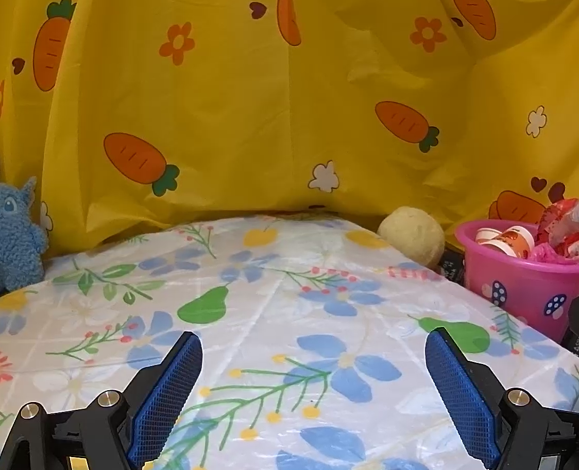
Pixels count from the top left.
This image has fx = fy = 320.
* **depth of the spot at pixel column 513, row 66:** 48.0 cm
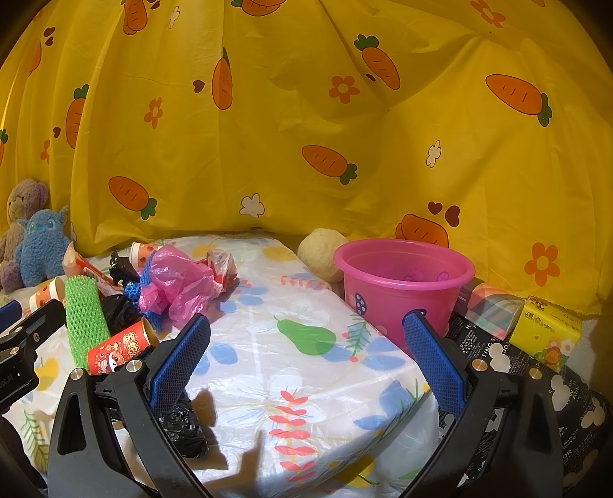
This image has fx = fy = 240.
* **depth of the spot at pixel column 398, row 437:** 19.6 cm
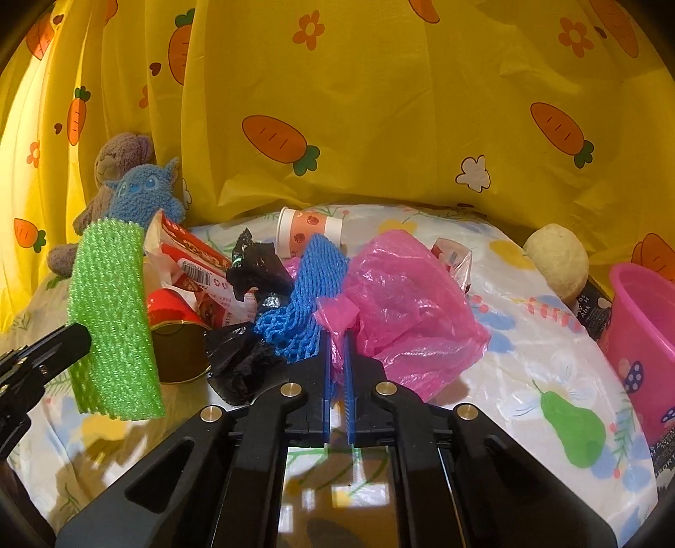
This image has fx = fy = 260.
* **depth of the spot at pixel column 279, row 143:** 44.5 cm
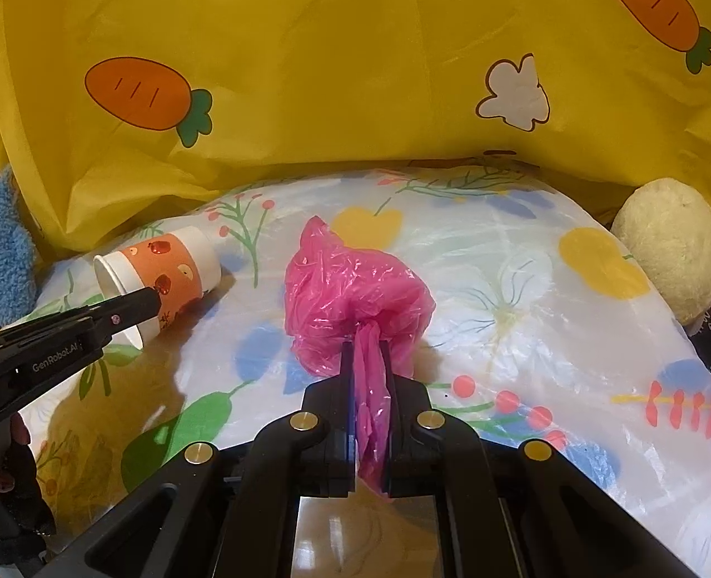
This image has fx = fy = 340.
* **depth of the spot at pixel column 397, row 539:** 11.3 cm
